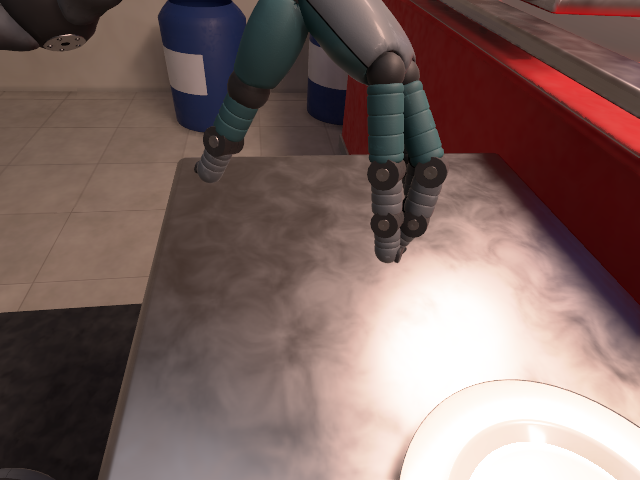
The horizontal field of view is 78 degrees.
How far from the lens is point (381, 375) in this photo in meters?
0.39

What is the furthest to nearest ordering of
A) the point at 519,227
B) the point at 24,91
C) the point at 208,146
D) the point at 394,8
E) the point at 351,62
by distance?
the point at 24,91 > the point at 394,8 > the point at 519,227 > the point at 208,146 > the point at 351,62

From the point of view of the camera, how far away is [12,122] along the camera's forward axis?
98.92 inches

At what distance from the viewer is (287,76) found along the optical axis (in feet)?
10.06

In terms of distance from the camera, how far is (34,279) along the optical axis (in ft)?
5.11

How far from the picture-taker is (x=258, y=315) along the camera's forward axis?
436 millimetres

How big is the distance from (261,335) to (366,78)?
0.30 meters

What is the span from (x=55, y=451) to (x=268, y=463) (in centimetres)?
109.3

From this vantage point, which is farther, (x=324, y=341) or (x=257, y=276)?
(x=257, y=276)

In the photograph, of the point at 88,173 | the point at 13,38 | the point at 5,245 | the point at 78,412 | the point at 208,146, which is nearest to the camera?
the point at 208,146

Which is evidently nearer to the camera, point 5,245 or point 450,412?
point 450,412

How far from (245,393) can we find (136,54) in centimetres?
311.2

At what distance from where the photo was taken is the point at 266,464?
323mm

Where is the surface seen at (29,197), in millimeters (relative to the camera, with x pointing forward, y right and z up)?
(1945, -1421, 208)

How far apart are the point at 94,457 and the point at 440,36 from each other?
1489mm

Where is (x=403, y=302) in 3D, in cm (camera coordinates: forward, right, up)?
(46.2, 9.7, -7.3)

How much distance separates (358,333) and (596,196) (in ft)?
1.50

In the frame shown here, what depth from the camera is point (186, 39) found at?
7.185ft

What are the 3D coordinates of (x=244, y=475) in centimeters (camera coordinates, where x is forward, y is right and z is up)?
(31.6, -6.0, -18.7)

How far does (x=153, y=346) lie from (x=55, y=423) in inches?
40.75

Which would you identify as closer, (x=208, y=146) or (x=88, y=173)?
(x=208, y=146)

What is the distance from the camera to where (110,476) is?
1.019 feet

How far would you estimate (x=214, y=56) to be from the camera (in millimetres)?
2264
